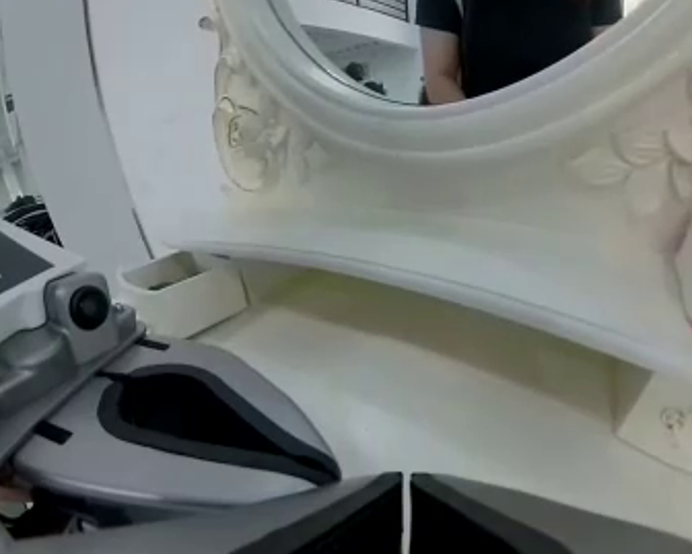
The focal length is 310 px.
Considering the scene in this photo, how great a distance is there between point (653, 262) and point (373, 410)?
23.6 cm

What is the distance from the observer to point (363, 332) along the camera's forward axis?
0.964 ft

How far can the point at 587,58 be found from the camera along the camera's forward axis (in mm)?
147

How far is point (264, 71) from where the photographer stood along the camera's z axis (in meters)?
0.320

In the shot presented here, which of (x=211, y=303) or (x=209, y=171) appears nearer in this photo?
(x=211, y=303)

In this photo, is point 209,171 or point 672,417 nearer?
point 672,417

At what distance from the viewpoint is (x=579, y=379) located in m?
0.185

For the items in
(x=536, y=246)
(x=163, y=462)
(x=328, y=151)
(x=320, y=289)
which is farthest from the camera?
(x=320, y=289)

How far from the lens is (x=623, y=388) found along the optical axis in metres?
0.151

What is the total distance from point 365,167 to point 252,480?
11.26 inches

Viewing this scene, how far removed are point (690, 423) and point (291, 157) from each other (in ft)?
1.421

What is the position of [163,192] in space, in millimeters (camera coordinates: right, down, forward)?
(-457, -215, 754)

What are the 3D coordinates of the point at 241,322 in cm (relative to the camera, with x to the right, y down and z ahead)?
(-11.7, 4.9, 34.9)

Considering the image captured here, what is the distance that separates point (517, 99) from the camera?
0.612ft

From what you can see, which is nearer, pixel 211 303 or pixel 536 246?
pixel 536 246

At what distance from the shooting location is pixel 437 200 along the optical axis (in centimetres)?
27.7

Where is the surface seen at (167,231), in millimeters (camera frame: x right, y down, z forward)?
(-242, -64, 413)

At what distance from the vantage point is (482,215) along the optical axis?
0.254m

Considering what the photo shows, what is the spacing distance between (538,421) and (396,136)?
0.253 meters

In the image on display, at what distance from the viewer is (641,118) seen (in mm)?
140

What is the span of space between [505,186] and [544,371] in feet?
0.506

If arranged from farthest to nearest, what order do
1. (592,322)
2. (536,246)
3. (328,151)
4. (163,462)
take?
(328,151)
(536,246)
(592,322)
(163,462)

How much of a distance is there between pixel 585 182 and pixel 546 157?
0.035 meters
